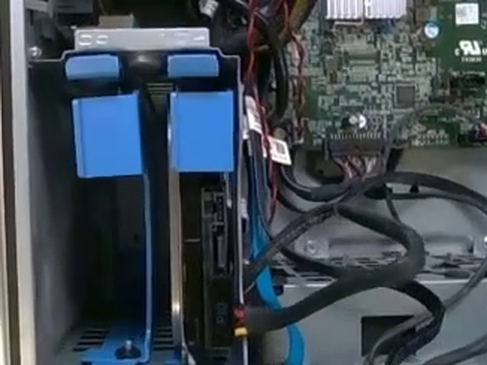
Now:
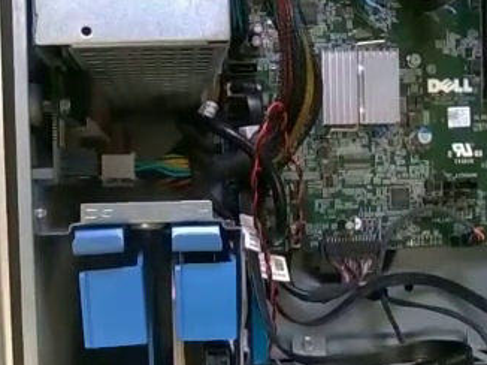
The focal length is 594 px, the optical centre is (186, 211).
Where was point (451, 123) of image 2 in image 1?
[459, 20]
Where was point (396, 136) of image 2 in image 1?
[402, 33]
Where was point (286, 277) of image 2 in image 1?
[287, 161]
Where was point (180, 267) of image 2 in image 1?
[175, 94]
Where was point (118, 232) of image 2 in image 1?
[113, 59]
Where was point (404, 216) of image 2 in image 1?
[409, 114]
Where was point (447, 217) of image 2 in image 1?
[454, 116]
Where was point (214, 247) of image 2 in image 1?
[210, 73]
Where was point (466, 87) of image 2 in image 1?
out of view
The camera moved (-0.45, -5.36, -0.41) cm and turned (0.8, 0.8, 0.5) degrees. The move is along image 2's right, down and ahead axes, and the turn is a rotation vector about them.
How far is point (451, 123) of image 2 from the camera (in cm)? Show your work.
Same point in image 1: (459, 20)
Lens distortion: small
Without the rotation = (459, 20) rotated by (-0.8, -0.8, -0.5) degrees = (446, 28)
Disparity in y = 28 − 123 = -95 px
Pixels from centre = 28 − 211 = -183 px
Depth = (focal length × move down − pixels from centre × move ahead) / disparity = (594 × (-5.36) − (-183) × (-0.41)) / (-95) = (-3183.84 − 75.03) / (-95) = -3258.87 / (-95) = 34.3 cm
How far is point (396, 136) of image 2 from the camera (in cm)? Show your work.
Same point in image 1: (402, 33)
Lens distortion: small
Without the rotation = (402, 33) rotated by (-0.8, -0.8, -0.5) degrees = (390, 41)
Disparity in y = 41 − 136 = -95 px
Pixels from centre = 41 − 211 = -170 px
Depth = (focal length × move down − pixels from centre × move ahead) / disparity = (594 × (-5.36) − (-170) × (-0.41)) / (-95) = (-3183.84 − 69.7) / (-95) = -3253.54 / (-95) = 34.2 cm
